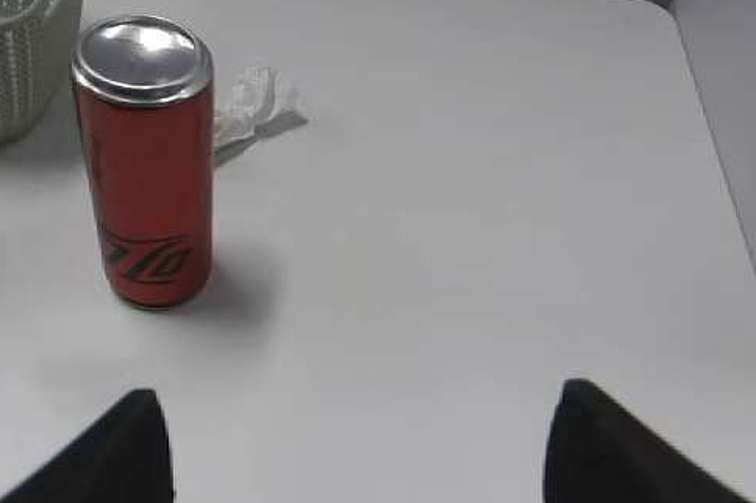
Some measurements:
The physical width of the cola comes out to 5.2 centimetres.
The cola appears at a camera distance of 31.3 centimetres.
